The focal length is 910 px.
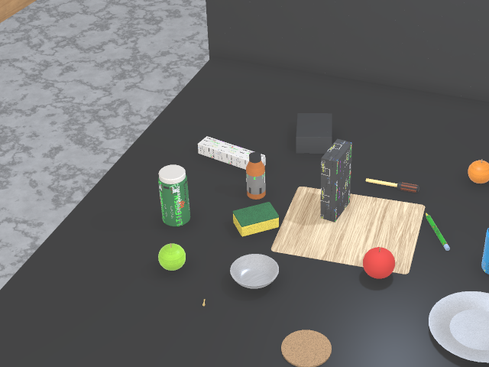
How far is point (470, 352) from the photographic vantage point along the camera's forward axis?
72.80 inches

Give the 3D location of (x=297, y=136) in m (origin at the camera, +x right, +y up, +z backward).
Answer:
(0.142, 0.126, -2.442)

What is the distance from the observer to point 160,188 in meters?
2.174

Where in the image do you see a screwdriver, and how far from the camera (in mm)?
(399,185), 2311 mm

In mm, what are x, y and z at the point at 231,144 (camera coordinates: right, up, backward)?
(-34, 104, -2458)

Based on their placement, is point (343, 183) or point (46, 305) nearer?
point (46, 305)

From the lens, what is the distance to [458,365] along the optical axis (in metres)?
1.836

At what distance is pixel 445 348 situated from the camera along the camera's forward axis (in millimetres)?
1853

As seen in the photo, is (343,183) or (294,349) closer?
(294,349)

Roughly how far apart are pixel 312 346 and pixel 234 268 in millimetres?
283

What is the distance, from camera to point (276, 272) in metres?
2.039

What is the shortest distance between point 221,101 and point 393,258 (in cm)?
88.6

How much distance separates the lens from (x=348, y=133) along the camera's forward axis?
2.544 meters

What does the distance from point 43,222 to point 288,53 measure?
111.7cm

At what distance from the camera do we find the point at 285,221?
223.2cm

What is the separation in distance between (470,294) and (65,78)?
263.3 centimetres

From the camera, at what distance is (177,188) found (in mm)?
2159

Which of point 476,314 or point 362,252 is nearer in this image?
point 476,314

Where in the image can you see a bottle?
(255,177)
